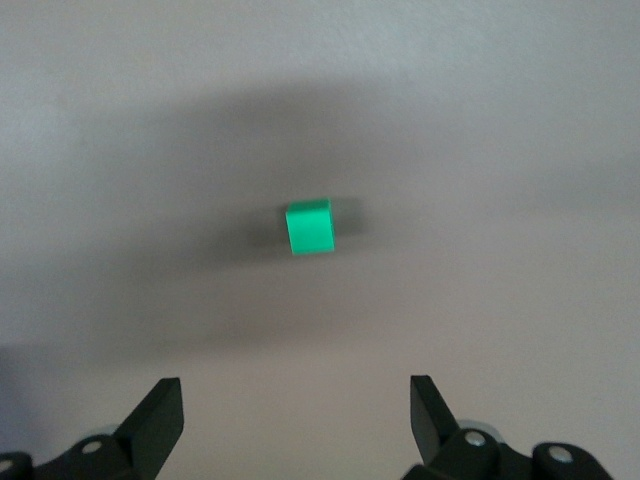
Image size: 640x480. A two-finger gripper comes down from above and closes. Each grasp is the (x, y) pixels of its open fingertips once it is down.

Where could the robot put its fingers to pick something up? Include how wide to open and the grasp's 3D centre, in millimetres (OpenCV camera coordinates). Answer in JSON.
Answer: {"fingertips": [[279, 226], [344, 220]], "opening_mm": 58, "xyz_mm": [-9, -16, 345]}

